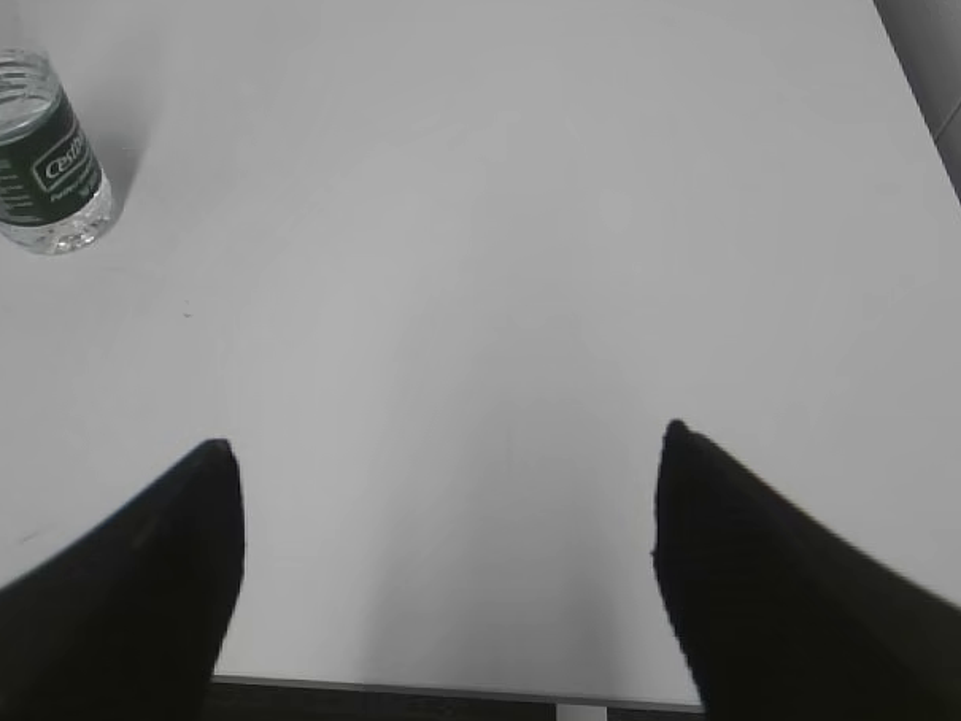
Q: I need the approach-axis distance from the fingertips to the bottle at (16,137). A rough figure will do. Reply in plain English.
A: For the fingertips to be even with the bottle at (16,137), the arm must advance 25 centimetres.
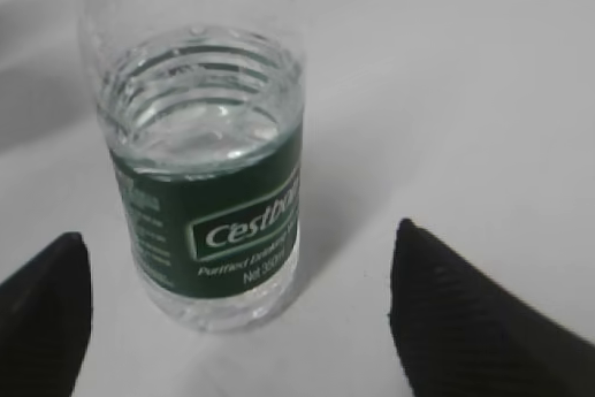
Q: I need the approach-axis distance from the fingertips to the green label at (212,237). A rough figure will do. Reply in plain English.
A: For the fingertips to be even with the green label at (212,237), the arm must advance 3 centimetres.
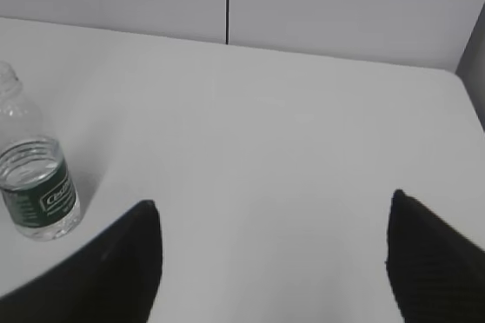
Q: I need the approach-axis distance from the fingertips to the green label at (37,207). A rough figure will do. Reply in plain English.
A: For the fingertips to be even with the green label at (37,207), the arm must advance 22 centimetres.
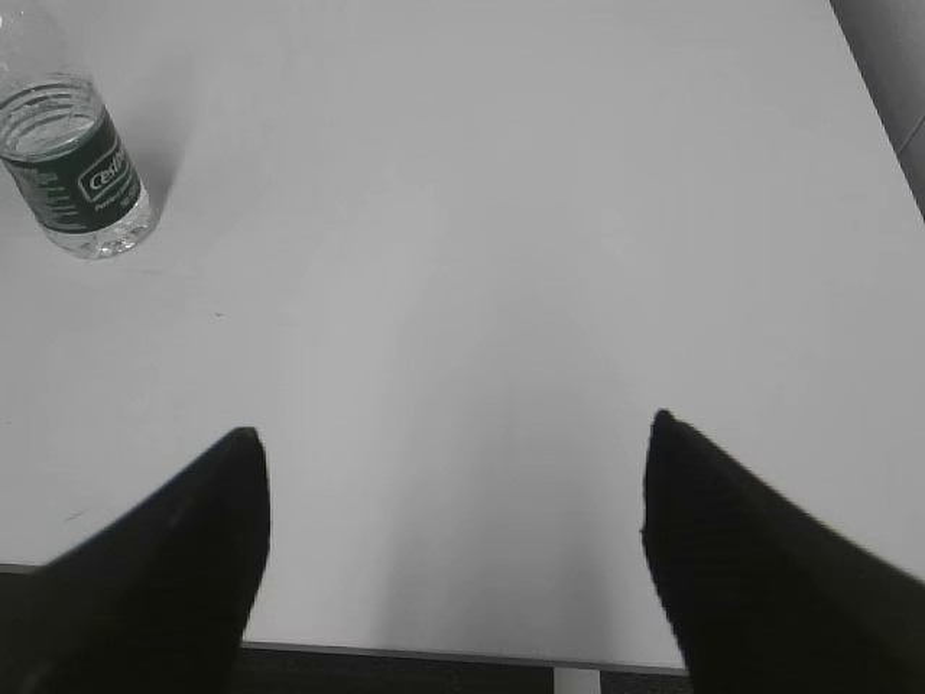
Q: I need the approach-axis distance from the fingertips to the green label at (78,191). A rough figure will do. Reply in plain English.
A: For the fingertips to be even with the green label at (78,191), the arm must advance 26 centimetres.
